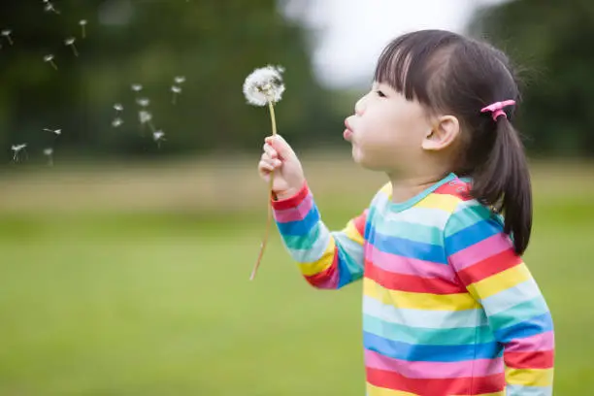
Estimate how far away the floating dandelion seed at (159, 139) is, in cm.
211.3
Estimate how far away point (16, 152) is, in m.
2.060
